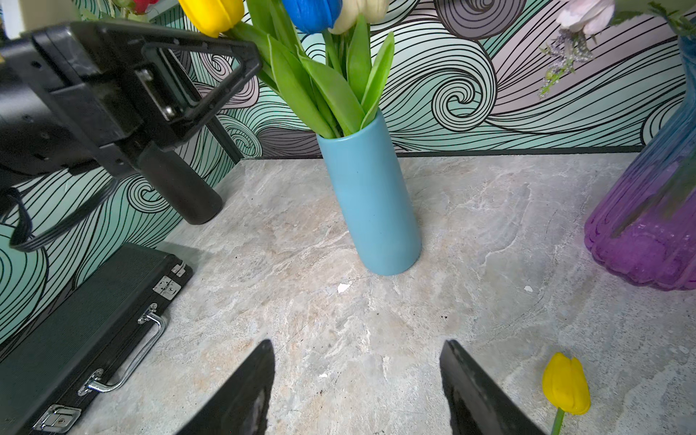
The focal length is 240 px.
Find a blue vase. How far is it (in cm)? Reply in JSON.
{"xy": [361, 160], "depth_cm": 24.8}
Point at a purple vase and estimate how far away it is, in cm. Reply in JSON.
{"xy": [641, 224], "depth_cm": 24.2}
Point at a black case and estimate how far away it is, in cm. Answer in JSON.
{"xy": [85, 339], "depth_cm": 39.3}
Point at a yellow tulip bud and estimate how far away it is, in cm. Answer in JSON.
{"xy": [564, 382], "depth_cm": 22.2}
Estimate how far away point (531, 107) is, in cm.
43.4
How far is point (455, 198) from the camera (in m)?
0.436
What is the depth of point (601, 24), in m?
0.147
